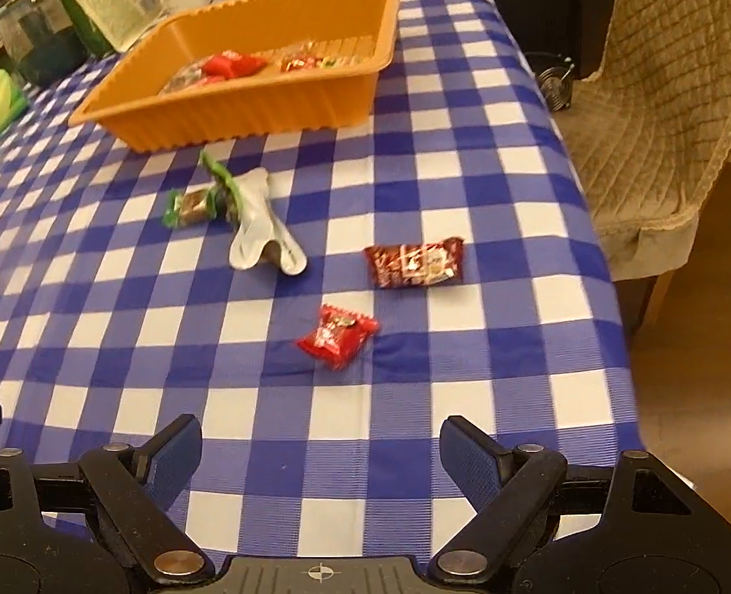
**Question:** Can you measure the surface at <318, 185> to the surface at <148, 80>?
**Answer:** 9.9 in

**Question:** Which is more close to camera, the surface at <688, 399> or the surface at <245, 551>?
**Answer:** the surface at <245, 551>

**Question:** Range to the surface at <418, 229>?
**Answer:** 10.9 in

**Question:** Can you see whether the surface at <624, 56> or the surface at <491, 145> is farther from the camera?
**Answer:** the surface at <624, 56>

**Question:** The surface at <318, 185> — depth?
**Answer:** 12.3 in

